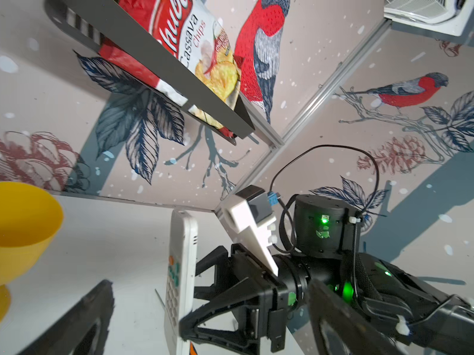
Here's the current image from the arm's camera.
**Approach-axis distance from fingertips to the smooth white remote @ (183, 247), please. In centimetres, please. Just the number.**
7.4

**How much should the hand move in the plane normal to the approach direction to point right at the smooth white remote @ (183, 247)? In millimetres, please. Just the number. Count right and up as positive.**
(-22, -51)

